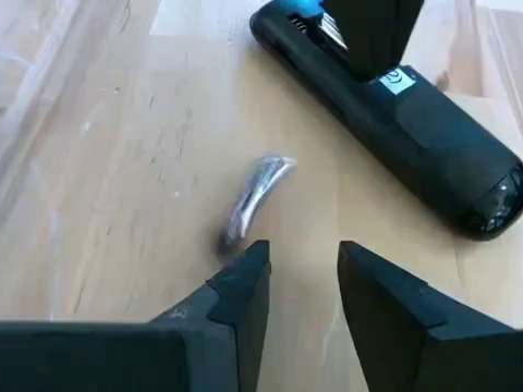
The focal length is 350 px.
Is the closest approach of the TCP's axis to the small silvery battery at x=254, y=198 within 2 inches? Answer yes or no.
yes
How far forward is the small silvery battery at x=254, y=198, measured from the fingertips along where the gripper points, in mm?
Around 20 millimetres forward.
